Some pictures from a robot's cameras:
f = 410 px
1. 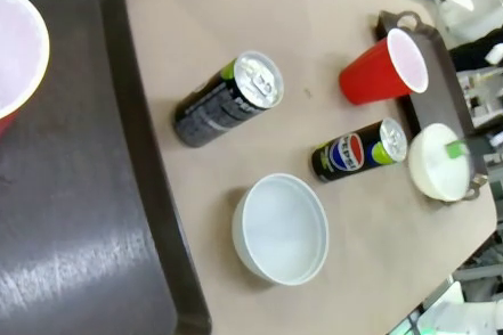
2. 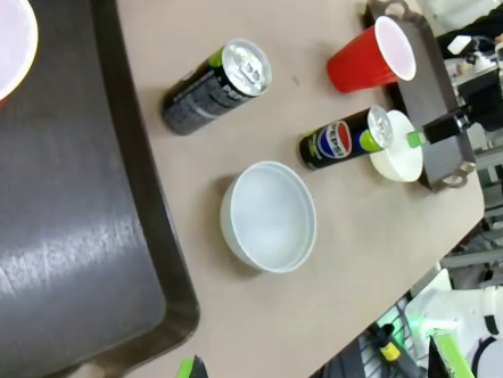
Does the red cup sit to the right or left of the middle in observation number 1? Right.
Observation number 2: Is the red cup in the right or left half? Right.
